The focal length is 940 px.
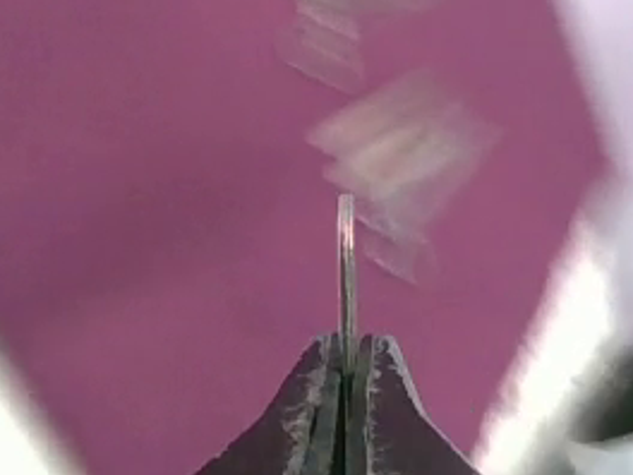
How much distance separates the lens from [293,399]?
11.4 centimetres

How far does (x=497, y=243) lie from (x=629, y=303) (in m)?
0.271

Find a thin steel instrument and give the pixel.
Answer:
[346, 250]

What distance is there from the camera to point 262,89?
424mm

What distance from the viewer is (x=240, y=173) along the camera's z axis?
0.411 meters

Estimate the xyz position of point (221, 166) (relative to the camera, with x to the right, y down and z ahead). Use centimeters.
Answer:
(-4.0, -3.0, 40.3)

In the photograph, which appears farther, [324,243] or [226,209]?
[324,243]

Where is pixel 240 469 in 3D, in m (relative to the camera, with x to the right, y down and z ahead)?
(-0.007, 0.022, 0.093)

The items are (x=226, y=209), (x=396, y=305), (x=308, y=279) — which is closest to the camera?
(x=226, y=209)

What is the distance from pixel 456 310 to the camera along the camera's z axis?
0.559 meters

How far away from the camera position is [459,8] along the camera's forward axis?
0.565 meters

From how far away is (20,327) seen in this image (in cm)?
32.7

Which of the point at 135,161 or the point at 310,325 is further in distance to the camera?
the point at 310,325

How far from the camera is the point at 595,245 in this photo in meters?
0.746

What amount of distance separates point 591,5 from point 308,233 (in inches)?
17.93

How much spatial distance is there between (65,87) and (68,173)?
3.1 centimetres

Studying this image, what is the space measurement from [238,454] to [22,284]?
24.7cm

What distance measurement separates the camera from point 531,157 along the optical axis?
64.1cm
